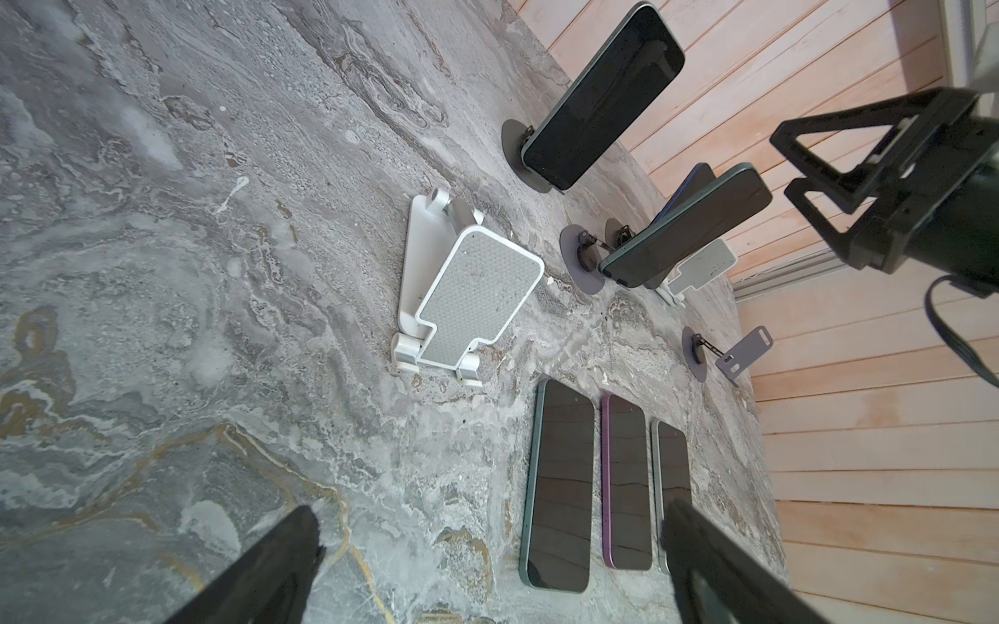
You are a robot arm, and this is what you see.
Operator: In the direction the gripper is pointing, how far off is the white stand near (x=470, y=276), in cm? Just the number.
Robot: 13.7
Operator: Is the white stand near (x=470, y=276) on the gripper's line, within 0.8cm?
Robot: no
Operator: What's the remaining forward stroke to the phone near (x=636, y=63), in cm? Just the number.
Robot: 29.4
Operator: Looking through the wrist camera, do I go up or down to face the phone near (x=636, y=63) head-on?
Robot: up
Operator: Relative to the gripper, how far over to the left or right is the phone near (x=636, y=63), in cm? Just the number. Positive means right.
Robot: +12.9
